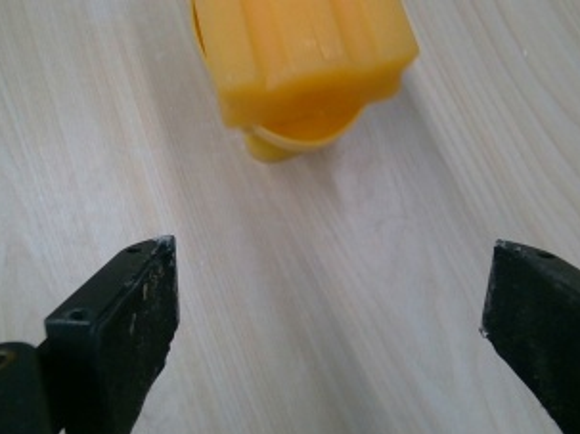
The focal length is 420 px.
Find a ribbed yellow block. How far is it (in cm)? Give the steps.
Location: (309, 58)
Edge pixels: (213, 80), (399, 80)
Size in pixels = 399 - 213 = 186 px
True size: about 6.5 cm
Distance from the camera = focal length * true size / size in pixels = 420 * 6.5 / 186 = 14.7 cm
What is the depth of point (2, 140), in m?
0.217
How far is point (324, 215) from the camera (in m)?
0.216
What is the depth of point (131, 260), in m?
0.083
